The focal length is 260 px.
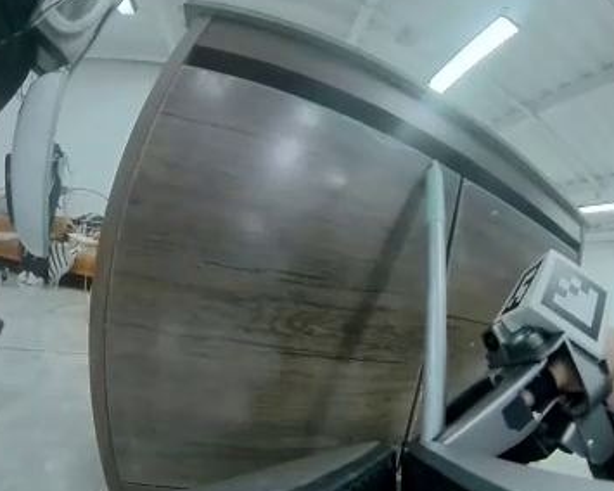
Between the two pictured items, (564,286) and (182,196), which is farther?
(182,196)

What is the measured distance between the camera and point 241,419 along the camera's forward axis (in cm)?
25.3

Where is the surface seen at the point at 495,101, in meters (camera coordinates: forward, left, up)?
(2.323, -1.891, 1.742)

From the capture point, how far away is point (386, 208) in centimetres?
30.9

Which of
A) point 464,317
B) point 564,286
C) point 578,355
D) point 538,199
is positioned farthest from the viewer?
point 538,199

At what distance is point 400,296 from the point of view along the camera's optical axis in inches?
11.89

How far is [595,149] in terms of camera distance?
1.928 m

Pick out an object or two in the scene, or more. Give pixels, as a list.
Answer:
- pole (433,299)

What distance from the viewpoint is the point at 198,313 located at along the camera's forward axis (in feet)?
0.854

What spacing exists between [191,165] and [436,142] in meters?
0.296

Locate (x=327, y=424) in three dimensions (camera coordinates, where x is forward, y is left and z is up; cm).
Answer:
(26.9, -1.3, -21.2)

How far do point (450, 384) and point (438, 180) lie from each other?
294 millimetres

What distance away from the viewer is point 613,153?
5.816ft

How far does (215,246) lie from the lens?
0.270 metres

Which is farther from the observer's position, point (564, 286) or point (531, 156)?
point (531, 156)

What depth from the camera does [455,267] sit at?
12.62 inches

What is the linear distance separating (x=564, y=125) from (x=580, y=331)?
11.512 feet

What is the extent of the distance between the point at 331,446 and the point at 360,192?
314 millimetres
